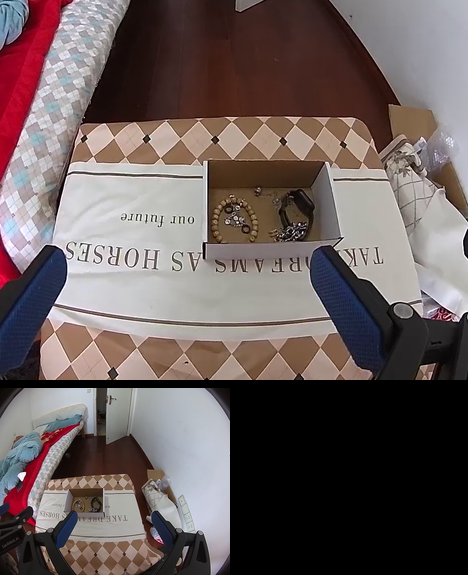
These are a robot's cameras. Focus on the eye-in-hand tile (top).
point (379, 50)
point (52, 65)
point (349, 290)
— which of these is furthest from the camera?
point (379, 50)

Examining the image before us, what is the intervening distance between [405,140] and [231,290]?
31.09 inches

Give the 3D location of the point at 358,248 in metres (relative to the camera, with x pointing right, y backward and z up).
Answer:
(0.197, -0.433, -0.093)

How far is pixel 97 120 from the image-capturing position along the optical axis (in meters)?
1.088

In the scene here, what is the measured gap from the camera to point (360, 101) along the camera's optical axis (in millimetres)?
1282

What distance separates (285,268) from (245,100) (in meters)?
0.926

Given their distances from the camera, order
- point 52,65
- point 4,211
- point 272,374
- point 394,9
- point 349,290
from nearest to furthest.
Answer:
1. point 349,290
2. point 272,374
3. point 4,211
4. point 52,65
5. point 394,9

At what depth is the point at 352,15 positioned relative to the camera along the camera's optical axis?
56.76 inches

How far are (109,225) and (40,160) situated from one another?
19.6 cm

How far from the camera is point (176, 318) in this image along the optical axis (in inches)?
14.25

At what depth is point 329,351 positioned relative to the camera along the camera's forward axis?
354mm

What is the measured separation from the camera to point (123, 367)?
31.9 centimetres

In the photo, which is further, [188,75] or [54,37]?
[188,75]

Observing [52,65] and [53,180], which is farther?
[52,65]

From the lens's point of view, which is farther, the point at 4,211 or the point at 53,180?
the point at 53,180

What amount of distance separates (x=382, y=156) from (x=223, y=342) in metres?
0.811

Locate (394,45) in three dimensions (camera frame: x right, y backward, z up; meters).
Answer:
(0.781, -1.130, 0.636)

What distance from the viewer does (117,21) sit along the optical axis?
78.6cm

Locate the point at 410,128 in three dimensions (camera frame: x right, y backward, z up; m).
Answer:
(0.629, -0.897, 0.195)

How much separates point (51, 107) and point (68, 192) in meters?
0.214

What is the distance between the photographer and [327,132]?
0.545 m

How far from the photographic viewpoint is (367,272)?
414 millimetres

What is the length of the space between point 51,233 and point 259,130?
41.3 centimetres
